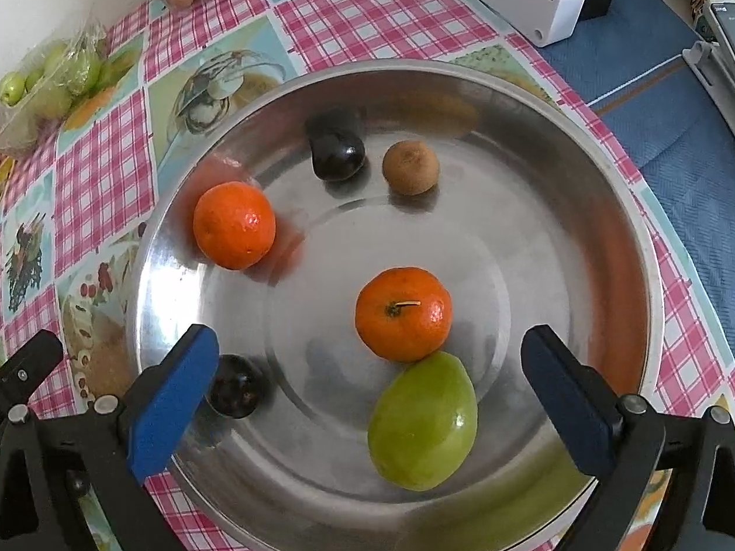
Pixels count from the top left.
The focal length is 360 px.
Operator: Reading the image line by line, starting at the top like a page of text, which of the small brown fruit at (x=410, y=168) or the green mango comes later?
[A] the small brown fruit
[B] the green mango
Robot: B
Operator: In a top-to-bottom list of what's in the photo, would the green mango be placed ahead of the small brown fruit at (x=410, y=168)?
[A] no
[B] yes
Robot: A
Operator: Would the metal bowl at (x=592, y=150) get closer to the centre if the camera's view shifted left?
[A] yes
[B] no
Robot: B
Operator: Which of the green mango or the small brown fruit at (x=410, y=168) would a ball rolled straight from the camera at constant speed hit first, if aimed at each in turn?
[A] the small brown fruit
[B] the green mango
Robot: B
